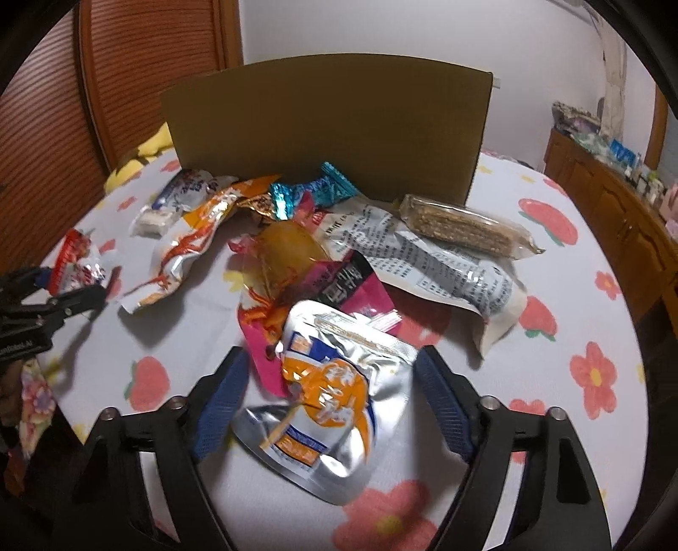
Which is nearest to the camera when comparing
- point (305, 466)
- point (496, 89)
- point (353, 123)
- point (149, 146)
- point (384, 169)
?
point (305, 466)

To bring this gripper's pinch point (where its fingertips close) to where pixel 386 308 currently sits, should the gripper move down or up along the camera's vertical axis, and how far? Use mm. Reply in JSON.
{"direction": "up", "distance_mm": 22}

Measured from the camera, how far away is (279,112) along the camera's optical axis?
17.0 cm

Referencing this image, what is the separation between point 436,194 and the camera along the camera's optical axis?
7.23 inches

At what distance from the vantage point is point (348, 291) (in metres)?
0.13

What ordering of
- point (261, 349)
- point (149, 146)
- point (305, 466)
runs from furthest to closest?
point (149, 146) → point (261, 349) → point (305, 466)

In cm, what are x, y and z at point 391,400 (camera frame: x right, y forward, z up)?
(2.7, 10.5, -5.3)

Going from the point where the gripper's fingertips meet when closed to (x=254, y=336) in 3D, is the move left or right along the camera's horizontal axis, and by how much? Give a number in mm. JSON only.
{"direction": "left", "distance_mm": 37}

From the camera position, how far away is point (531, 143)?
138.3 cm

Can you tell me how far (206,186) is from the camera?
0.711ft

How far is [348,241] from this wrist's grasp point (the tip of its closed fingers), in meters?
0.07

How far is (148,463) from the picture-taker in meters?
0.08

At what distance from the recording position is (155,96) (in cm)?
61.1

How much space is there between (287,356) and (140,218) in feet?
0.71

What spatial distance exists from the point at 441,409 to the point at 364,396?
3.3 cm

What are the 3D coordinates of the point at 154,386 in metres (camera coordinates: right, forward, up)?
(-0.097, 0.111, -0.058)

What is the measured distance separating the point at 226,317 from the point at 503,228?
177 millimetres

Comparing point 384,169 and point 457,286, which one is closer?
point 457,286

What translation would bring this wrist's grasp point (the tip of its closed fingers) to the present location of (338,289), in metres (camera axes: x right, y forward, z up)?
(0.002, 0.002, 0.032)

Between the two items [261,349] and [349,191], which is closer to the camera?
[261,349]

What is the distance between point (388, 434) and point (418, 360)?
3.6cm

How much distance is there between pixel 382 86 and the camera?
0.13 m

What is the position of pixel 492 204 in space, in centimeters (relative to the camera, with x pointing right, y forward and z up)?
(15.5, 21.0, 7.4)

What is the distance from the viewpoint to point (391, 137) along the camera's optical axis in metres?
0.16

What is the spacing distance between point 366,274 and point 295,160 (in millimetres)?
129

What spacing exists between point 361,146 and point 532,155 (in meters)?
2.22

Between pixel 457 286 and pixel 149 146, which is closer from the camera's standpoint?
pixel 457 286
